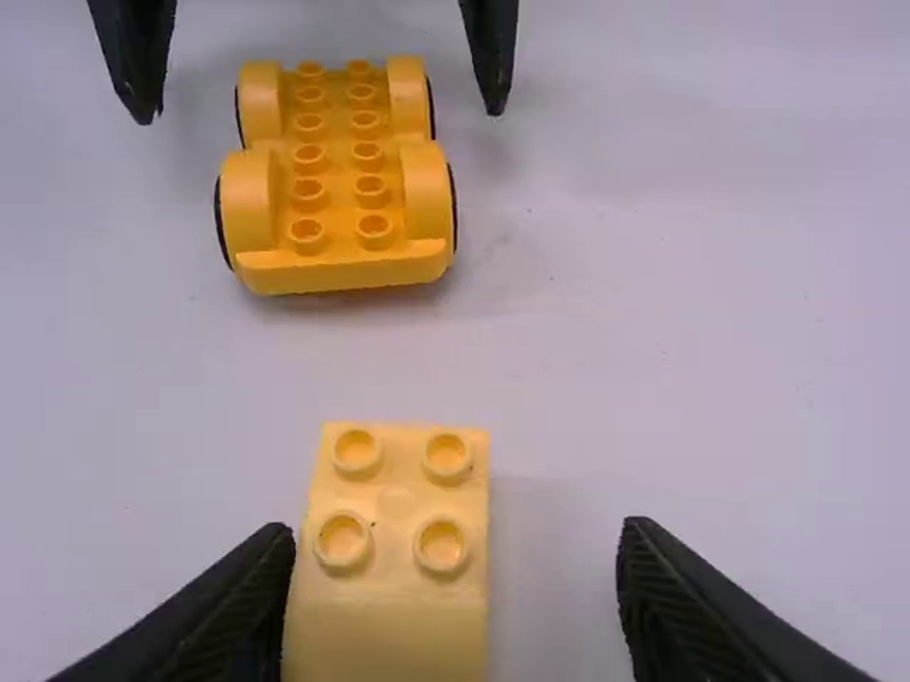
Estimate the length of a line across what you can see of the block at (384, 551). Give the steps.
True span ≈ 3.0 cm
Edge pixels: (297, 551), (488, 551)
Apparent span = 488 − 297 = 191 px
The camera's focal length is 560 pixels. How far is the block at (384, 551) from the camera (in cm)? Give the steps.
Depth = focal length × true span ÷ apparent span = 560 × 3.0 ÷ 191 = 8.8 cm
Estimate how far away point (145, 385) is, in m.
0.133
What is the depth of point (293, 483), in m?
0.120
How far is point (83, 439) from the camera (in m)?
0.124
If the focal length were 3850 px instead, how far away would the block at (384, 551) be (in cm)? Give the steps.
Depth = focal length × true span ÷ apparent span = 3850 × 3.0 ÷ 191 = 60.5 cm
